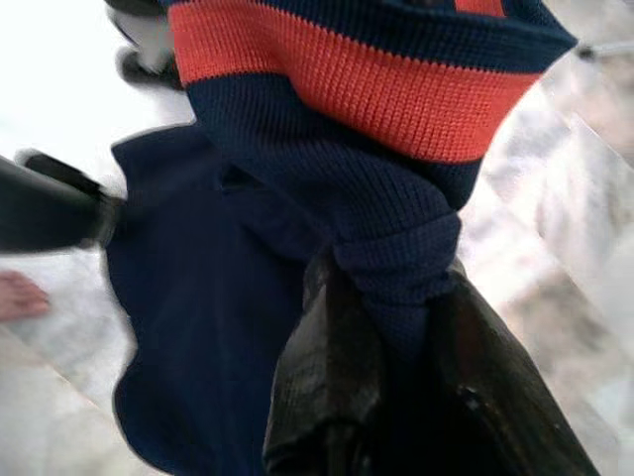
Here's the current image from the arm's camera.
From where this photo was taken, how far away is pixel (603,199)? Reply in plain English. The estimated depth of pixel (603,199) from the camera is 102 centimeters.
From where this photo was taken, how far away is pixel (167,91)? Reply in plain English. The estimated depth of pixel (167,91) from the camera is 75 centimeters.
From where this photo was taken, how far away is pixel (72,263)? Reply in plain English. The estimated depth of pixel (72,263) from the camera is 73 centimeters.
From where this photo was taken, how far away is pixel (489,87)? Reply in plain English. The estimated depth of pixel (489,87) from the camera is 6 centimeters.
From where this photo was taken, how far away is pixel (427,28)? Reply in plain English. The estimated depth of pixel (427,28) from the camera is 5 centimeters.
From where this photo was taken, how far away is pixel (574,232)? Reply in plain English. The estimated depth of pixel (574,232) from the camera is 100 centimeters.
